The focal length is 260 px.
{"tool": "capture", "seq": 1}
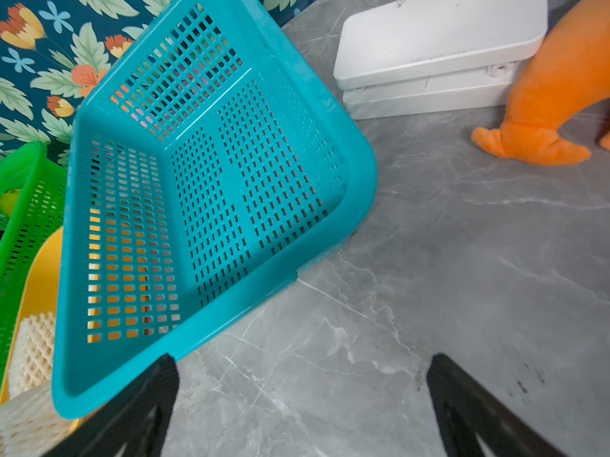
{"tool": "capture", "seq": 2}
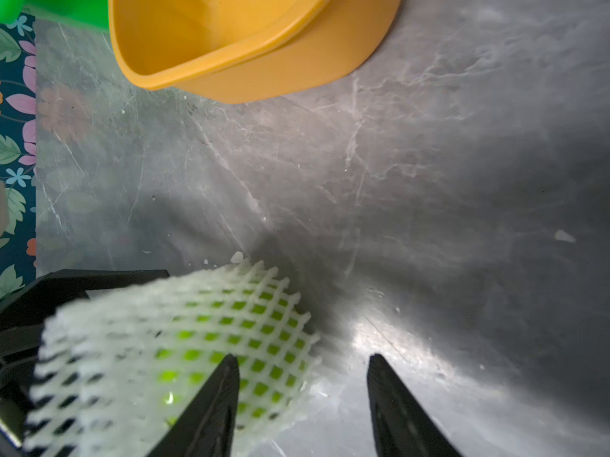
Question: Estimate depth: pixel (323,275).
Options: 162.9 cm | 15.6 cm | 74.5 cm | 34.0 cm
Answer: 15.6 cm

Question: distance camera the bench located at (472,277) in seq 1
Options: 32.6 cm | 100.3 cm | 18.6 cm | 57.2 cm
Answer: 18.6 cm

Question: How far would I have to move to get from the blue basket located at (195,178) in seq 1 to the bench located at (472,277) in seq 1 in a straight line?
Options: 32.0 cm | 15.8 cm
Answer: 32.0 cm

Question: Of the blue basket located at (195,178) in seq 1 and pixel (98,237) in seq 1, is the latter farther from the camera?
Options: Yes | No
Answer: No

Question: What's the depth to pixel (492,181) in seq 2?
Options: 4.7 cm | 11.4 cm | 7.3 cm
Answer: 11.4 cm

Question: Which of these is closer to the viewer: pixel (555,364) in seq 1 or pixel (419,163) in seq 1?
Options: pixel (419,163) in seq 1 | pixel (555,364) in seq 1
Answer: pixel (555,364) in seq 1

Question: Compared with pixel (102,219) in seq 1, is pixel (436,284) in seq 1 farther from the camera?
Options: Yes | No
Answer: No

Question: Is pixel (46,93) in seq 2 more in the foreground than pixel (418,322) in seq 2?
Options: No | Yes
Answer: No

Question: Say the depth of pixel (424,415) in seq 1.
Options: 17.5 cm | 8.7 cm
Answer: 17.5 cm

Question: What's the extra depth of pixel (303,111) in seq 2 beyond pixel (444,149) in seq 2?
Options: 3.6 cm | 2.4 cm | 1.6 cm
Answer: 3.6 cm

